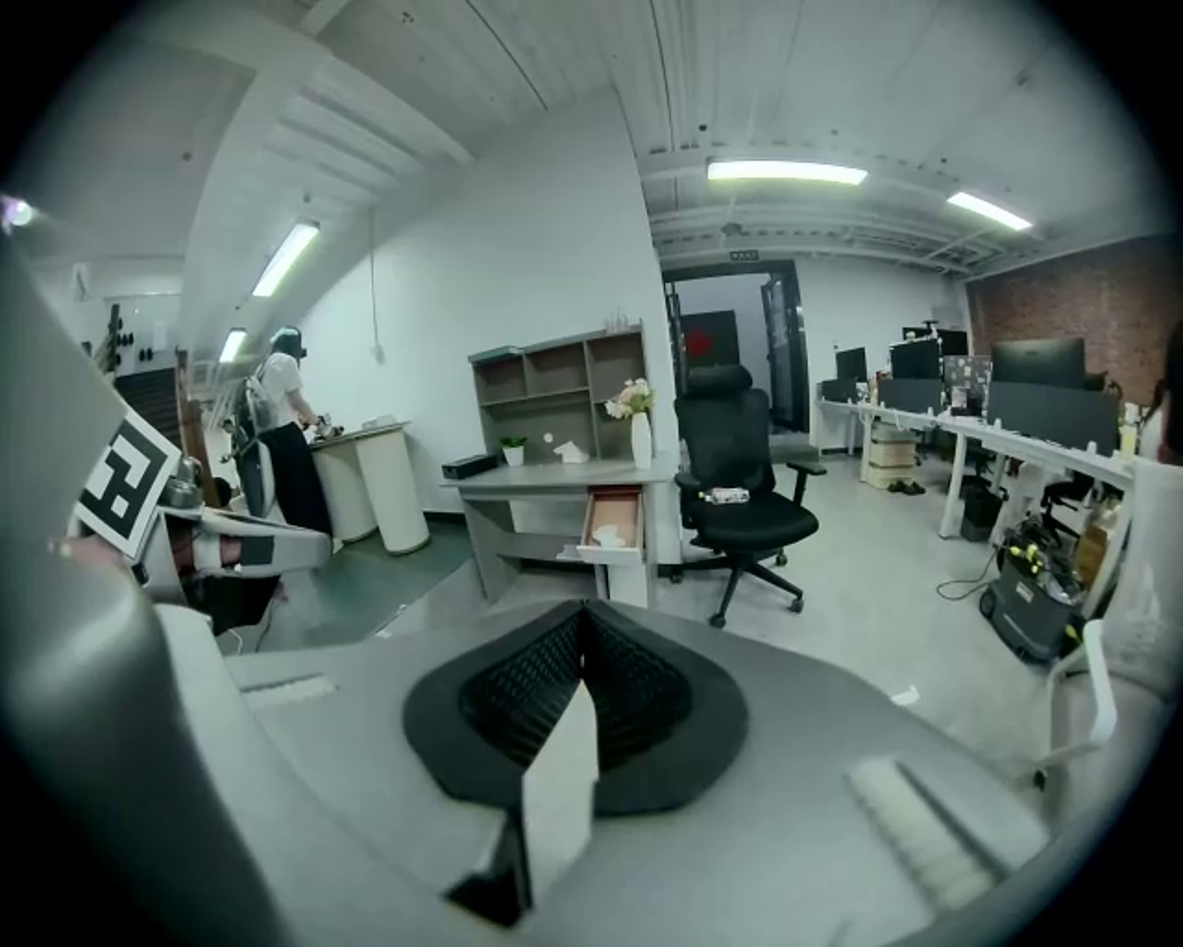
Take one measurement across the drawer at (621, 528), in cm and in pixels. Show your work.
Real size ≈ 20.5 cm
Edge pixels: (585, 528), (642, 528)
Size in pixels = 642 - 585 = 57 px
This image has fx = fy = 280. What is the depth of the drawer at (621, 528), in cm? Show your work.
Depth = focal length * real size / size in pixels = 280 * 20.5 / 57 = 100.7 cm
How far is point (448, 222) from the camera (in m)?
1.297
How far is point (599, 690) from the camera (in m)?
0.092
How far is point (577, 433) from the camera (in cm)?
140.2
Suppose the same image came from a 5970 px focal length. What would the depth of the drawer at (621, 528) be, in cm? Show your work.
Depth = focal length * real size / size in pixels = 5970 * 20.5 / 57 = 2147.1 cm
